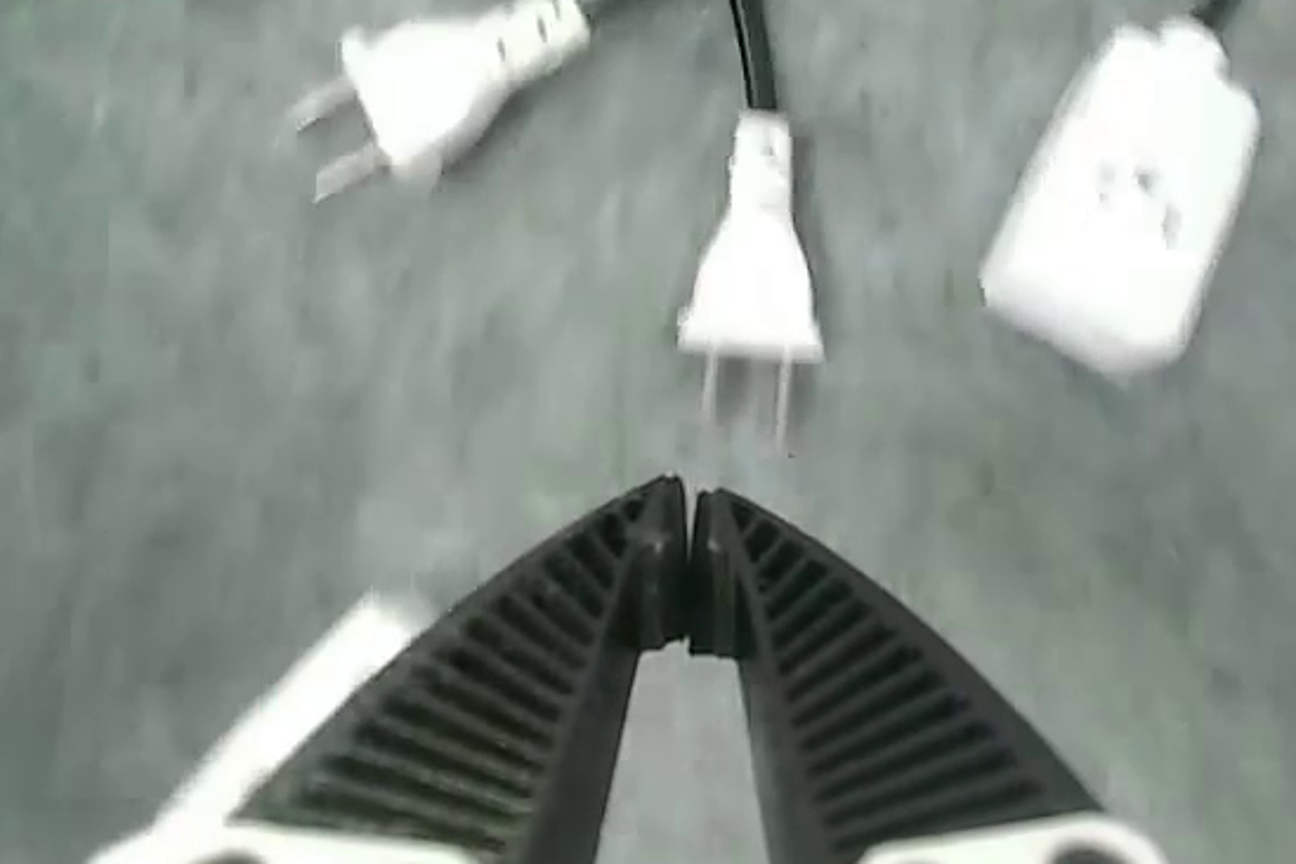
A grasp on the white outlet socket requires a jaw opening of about 33 millimetres.
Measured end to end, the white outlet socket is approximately 62 millimetres.
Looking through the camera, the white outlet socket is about 170 millimetres away.
